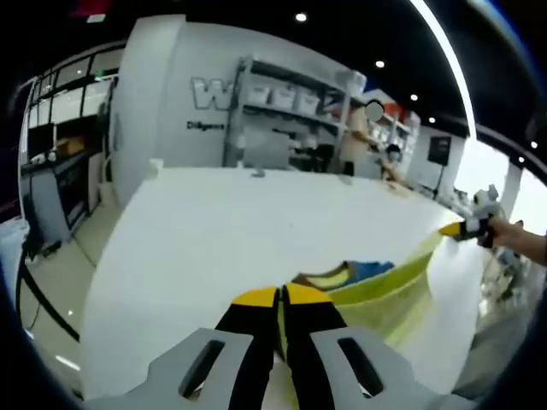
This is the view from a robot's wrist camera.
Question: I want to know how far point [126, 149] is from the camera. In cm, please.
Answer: Roughly 161.5 centimetres

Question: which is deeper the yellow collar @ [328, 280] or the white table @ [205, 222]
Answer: The white table

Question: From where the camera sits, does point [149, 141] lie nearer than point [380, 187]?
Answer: Nope

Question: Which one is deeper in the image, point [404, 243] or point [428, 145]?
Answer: Point [428, 145]

